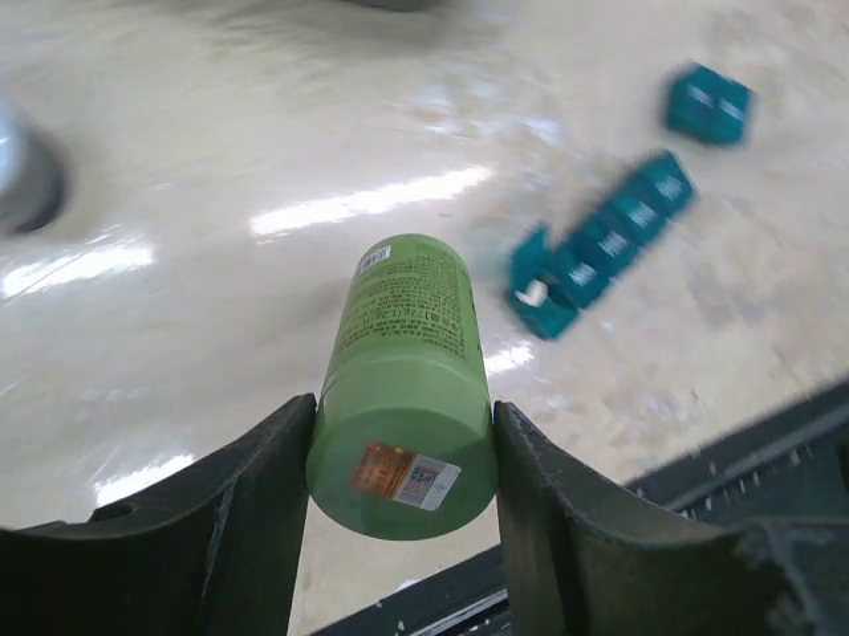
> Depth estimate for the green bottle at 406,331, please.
13.9 cm
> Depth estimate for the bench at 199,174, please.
25.6 cm
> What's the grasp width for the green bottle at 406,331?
4.3 cm
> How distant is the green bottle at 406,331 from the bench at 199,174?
17.7 cm
